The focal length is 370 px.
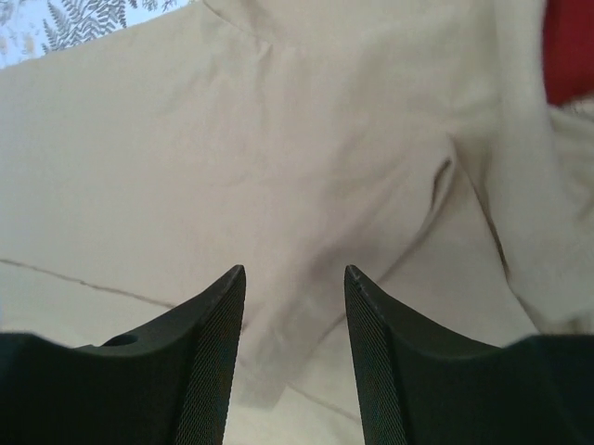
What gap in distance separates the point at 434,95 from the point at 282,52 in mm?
92

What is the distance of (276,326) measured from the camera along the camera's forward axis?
0.763 ft

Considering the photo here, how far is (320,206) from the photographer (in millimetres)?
213

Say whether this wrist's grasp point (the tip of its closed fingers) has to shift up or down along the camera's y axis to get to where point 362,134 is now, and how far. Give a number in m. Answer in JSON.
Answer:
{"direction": "up", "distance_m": 0.068}

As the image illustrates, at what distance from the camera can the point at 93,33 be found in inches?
11.81

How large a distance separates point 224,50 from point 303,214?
0.387 ft

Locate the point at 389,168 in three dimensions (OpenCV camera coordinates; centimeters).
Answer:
(4.8, -3.0, 18.9)

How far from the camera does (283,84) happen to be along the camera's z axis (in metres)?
0.214

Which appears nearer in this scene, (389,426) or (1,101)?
(389,426)

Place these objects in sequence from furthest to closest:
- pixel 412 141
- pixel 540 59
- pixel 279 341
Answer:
pixel 279 341 > pixel 412 141 > pixel 540 59

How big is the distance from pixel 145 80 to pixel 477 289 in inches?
10.48

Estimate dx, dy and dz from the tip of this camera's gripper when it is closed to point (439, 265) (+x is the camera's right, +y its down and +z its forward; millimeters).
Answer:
(73, 0, 34)

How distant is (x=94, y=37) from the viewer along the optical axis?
0.984ft

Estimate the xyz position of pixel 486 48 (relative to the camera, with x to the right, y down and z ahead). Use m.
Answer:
(0.084, -0.079, 0.159)

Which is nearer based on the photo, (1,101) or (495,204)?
(495,204)

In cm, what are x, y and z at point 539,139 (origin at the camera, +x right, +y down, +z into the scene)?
(8.7, -3.1, 12.9)

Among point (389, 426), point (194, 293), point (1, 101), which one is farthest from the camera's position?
point (1, 101)

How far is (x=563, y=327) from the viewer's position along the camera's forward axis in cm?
15.3

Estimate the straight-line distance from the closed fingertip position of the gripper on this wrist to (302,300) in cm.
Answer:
7.9

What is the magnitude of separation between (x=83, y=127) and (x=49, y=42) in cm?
9.1

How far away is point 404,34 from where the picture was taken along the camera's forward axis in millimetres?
176

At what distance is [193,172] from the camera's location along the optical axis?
26.1 cm

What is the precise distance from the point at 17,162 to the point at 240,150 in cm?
32.0

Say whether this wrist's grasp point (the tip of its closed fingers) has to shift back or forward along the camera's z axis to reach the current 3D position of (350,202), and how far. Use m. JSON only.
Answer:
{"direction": "forward", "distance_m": 0.053}

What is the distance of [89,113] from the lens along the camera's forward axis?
317 mm

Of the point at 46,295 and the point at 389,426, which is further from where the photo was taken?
the point at 46,295

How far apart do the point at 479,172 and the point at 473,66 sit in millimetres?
48
